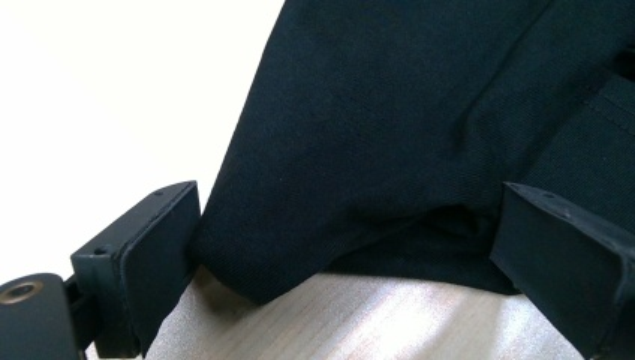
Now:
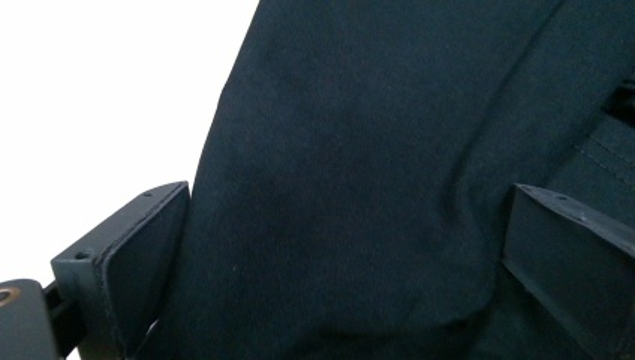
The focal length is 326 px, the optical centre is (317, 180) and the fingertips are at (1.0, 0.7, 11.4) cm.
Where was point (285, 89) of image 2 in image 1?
[321, 41]
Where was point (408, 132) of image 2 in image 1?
[429, 83]
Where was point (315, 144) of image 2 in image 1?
[348, 86]
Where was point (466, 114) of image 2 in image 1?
[482, 70]
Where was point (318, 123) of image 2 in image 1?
[350, 69]
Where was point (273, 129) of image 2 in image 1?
[311, 73]
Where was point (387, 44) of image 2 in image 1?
[413, 11]
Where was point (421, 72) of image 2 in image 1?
[443, 34]
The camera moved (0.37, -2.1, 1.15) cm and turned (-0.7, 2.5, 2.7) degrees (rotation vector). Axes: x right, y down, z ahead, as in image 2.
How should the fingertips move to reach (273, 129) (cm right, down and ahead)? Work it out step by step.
Match in image 1: (311, 73)
Lens distortion: small
With the camera's turn undone = (311, 73) rotated by (0.7, -2.5, -2.7) degrees = (292, 69)
Disparity in y = 69 - 129 = -60 px
Pixels from centre = 69 - 180 = -111 px
Depth = (focal length * move down - pixels from centre * move ahead) / disparity = (326 * (-2.1) - (-111) * 1.15) / (-60) = (-684.6 - (-127.65)) / (-60) = -556.95 / (-60) = 9.3 cm
Right of the camera = (x - centre x) * depth / focal length = (273 - 317) * 9.3 / 326 = -1.3 cm
Down from the camera = (y - centre y) * depth / focal length = (129 - 180) * 9.3 / 326 = -1.5 cm
Offset = (right, down, depth) - fingertips = (-1.3, -1.5, 9.3) - (1.0, 0.7, 11.4) = (-2.3, -2.2, -2.1) cm
Between the fingers? no
